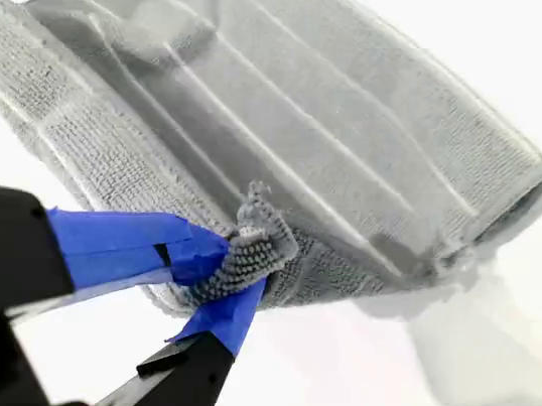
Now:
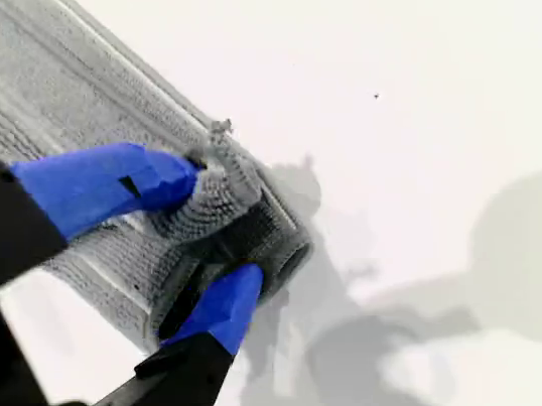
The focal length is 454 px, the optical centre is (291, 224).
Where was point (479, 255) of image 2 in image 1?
out of view
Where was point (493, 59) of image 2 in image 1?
out of view
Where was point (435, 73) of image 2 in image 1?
out of view
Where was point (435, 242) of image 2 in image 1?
out of view
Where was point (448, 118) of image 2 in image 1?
out of view
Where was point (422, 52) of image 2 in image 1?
out of view
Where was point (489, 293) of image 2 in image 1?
out of view
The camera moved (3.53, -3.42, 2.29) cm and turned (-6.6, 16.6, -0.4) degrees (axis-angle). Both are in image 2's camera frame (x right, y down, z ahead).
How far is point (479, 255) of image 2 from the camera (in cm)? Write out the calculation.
Same point in image 1: out of view, so can't triangulate
Depth ≈ 14.4 cm
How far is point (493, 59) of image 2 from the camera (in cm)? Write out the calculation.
Same point in image 1: out of view, so can't triangulate
Depth ≈ 12.7 cm
